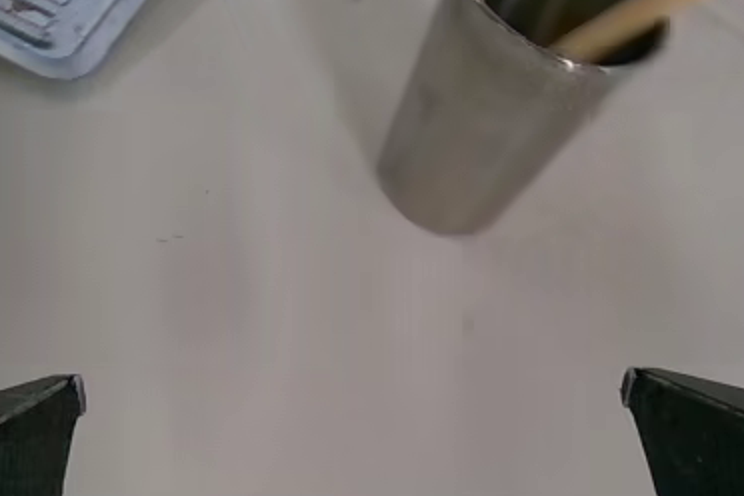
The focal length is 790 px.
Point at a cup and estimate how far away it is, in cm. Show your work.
Location: (491, 103)
Endpoints: (436, 6), (571, 135)
Apparent size = √((571 − 436)² + (135 − 6)²) = 187 px
Physical size ≈ 5.5 cm
Depth = focal length × physical size ÷ apparent size = 790 × 5.5 ÷ 187 = 23.2 cm
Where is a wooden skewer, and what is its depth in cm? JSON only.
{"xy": [635, 15], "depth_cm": 21.5}
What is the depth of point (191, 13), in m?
0.290
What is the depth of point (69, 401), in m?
0.095
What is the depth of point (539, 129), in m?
0.230
